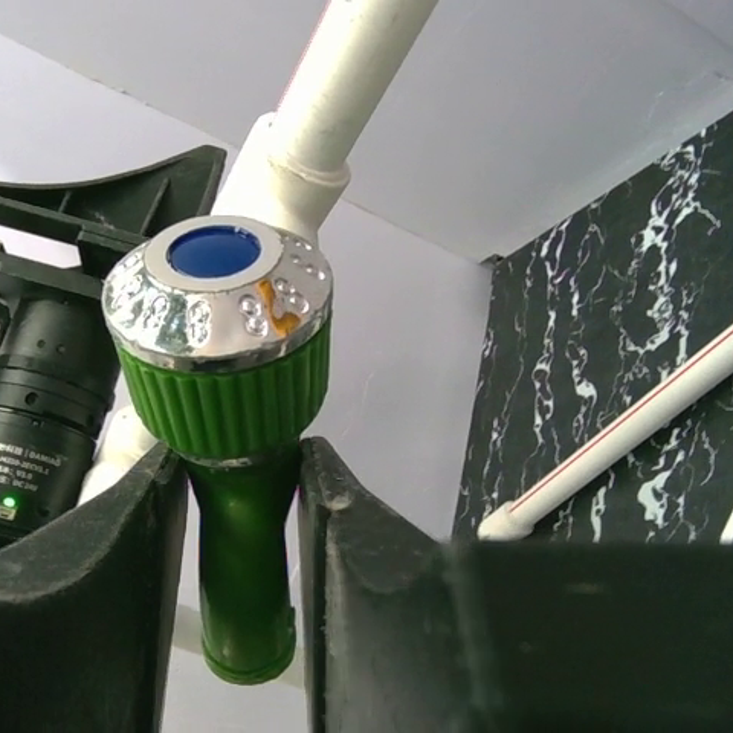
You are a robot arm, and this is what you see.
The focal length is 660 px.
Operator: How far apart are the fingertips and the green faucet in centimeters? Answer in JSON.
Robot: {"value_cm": 2.6}
